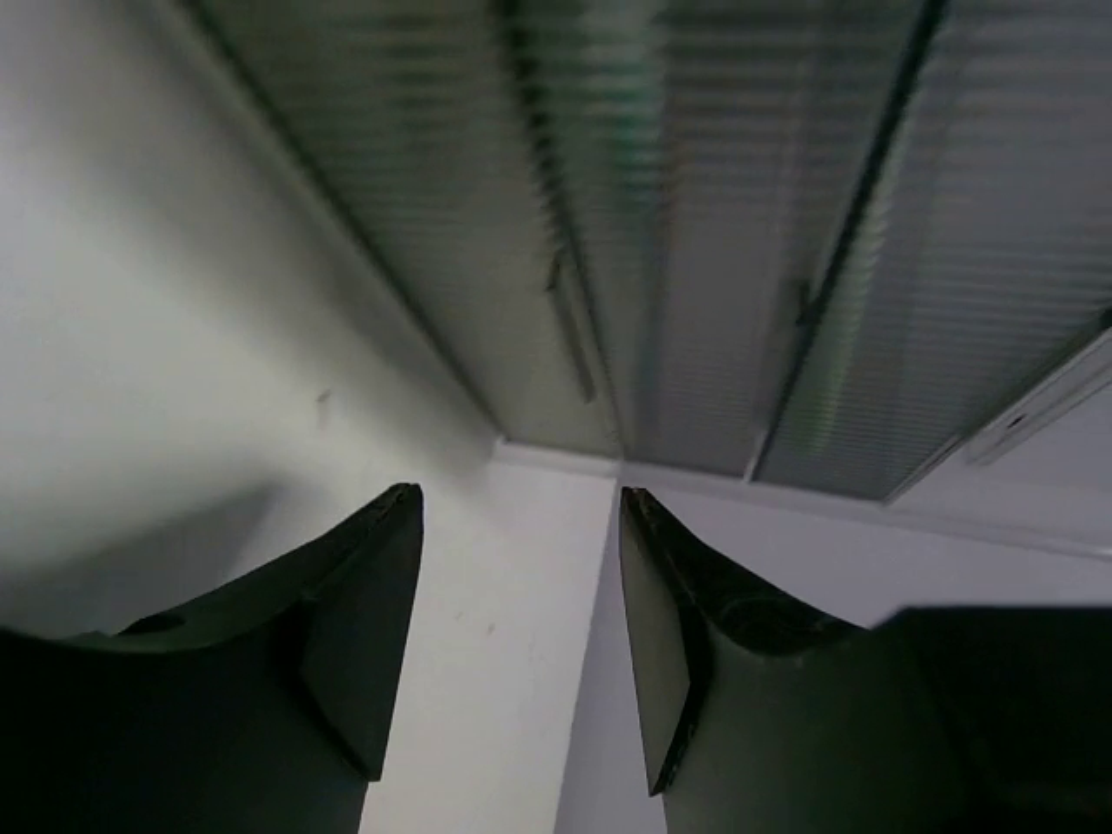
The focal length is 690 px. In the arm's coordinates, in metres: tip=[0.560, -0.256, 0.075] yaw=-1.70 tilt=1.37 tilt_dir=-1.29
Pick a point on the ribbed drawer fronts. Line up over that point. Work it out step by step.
Ribbed drawer fronts: pixel (695, 226)
Going straight down, the gripper lands at: (290, 469)
Error right in the picture ≈ 0.012 m
Error up in the picture ≈ 0.058 m
Picture right, in the arm's axes = (cos(yaw), sin(yaw)) = (cos(-1.70), sin(-1.70)) = (-0.129, -0.992)
Picture up, in the arm's axes = (-sin(yaw), cos(yaw)) = (0.992, -0.129)
Move = error right * picture right + error up * picture up = 0.012 * (-0.129, -0.992) + 0.058 * (0.992, -0.129) = (0.056, -0.019) m
New position = tip + move = (0.560, -0.256) + (0.056, -0.019) = (0.616, -0.275) m
Distance to move = sqrt(0.056^2 + (-0.019)^2) = 0.059 m
Lined up before moving (within 0.02 m)? 0.059 >= 0.02, so no
